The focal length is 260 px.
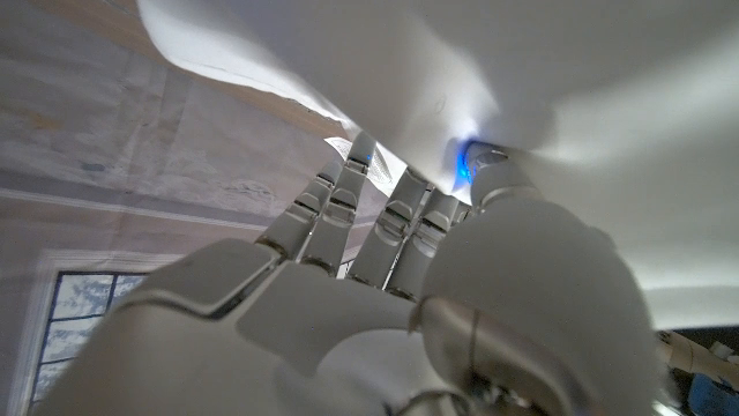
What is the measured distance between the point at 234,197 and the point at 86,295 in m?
0.243

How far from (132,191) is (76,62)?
0.512 feet

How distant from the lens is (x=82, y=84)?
327mm

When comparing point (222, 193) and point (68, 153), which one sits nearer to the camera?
point (68, 153)

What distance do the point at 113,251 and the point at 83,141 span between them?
5.88 inches

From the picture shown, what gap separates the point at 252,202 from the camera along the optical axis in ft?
1.712

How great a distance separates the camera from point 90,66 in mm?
328

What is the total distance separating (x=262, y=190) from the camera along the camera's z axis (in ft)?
1.751

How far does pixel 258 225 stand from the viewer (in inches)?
21.39

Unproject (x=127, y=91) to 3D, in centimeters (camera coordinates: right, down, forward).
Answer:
(-34.3, -16.1, 35.7)

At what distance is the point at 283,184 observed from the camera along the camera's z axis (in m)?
0.570

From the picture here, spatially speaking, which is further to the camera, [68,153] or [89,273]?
[89,273]

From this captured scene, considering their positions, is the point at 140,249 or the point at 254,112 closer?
the point at 140,249

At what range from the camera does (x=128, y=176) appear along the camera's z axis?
37.9 cm

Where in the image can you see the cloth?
[485,69]

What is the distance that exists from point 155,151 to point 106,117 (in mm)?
62

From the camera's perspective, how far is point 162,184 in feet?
1.345

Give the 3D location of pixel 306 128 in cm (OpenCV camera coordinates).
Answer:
(-14.9, -18.0, 56.6)
